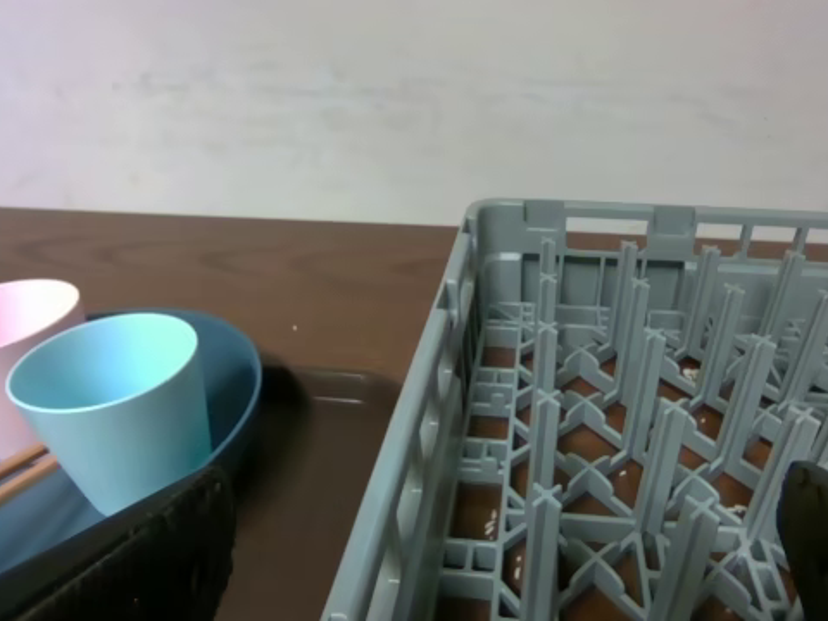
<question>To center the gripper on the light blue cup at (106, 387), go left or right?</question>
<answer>left</answer>
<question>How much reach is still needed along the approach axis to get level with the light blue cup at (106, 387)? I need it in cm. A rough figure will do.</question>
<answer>17</answer>
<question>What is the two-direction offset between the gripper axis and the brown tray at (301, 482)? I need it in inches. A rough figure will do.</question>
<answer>4 to the left; 6 down</answer>
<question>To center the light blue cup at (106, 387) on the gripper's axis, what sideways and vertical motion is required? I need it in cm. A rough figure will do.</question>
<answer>20 to the left; 8 down</answer>
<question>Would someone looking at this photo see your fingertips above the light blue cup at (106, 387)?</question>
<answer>no</answer>
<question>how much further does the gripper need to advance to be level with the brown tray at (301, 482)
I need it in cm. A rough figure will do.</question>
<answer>17</answer>
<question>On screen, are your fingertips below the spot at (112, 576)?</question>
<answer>no</answer>
